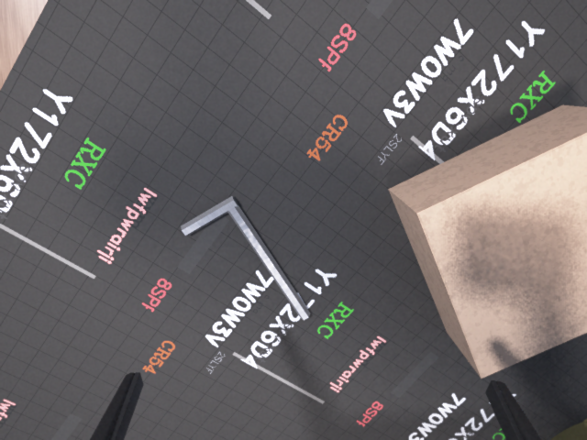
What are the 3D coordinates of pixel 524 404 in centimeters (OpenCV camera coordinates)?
(15.9, 12.8, 27.4)

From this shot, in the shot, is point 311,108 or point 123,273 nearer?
point 311,108

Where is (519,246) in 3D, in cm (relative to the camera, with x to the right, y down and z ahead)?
(10.4, 1.2, 18.3)

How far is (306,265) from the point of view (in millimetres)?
224

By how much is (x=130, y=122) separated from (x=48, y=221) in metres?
0.068

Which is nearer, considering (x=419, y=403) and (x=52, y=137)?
(x=52, y=137)

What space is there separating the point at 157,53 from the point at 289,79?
6.1cm

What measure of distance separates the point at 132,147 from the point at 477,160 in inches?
6.60

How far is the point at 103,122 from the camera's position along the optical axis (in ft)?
0.619

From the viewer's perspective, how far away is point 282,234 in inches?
8.50

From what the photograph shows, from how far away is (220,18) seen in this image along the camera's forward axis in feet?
0.585

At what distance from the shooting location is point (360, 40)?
0.186 metres

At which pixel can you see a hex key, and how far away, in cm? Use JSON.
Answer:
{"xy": [254, 242], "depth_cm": 21.0}

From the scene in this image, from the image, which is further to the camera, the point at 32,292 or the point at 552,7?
the point at 32,292

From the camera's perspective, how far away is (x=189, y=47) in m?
0.181

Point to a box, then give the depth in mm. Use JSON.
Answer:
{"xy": [506, 239], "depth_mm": 181}

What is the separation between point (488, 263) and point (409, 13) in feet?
0.400

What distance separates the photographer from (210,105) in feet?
0.624

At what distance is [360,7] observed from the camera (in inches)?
7.15
